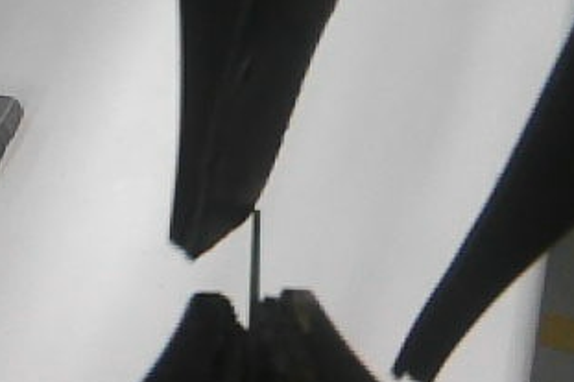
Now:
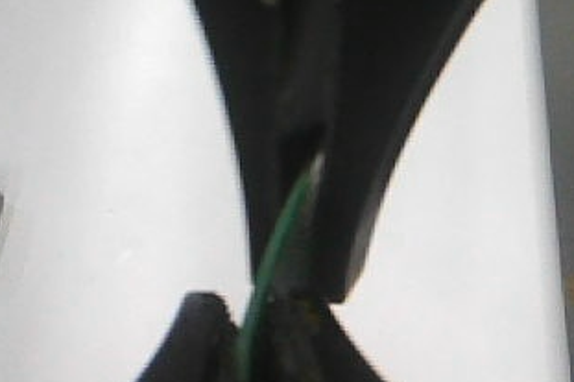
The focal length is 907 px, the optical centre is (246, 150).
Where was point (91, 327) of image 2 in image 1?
[76, 244]
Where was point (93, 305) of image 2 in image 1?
[82, 224]
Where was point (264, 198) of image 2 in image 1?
moved
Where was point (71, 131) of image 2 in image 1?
[100, 62]
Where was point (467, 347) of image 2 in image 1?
hidden
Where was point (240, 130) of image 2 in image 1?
moved
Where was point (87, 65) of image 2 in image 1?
[129, 3]
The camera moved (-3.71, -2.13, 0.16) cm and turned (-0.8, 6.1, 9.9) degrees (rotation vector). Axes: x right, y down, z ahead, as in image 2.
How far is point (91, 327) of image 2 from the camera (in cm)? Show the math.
In image 1: (76, 244)
Lens distortion: small
Without the rotation = (76, 244) rotated by (0.8, -6.1, -9.9) degrees = (-7, 270)
Shift in x = -7 - 91 = -98 px
Pixels from centre = -7 - 246 = -253 px
Depth = (focal length * move right - pixels from centre * move ahead) / shift = (907 * (-3.71) - (-253) * 0.16) / (-98) = (-3364.97 - (-40.48)) / (-98) = -3324.49 / (-98) = 33.9 cm
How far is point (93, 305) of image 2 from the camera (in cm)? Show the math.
In image 1: (82, 224)
Lens distortion: small
Without the rotation = (82, 224) rotated by (0.8, -6.1, -9.9) degrees = (-5, 249)
Shift in x = -5 - 93 = -98 px
Pixels from centre = -5 - 246 = -251 px
Depth = (focal length * move right - pixels from centre * move ahead) / shift = (907 * (-3.71) - (-251) * 0.16) / (-98) = (-3364.97 - (-40.16)) / (-98) = -3324.81 / (-98) = 33.9 cm
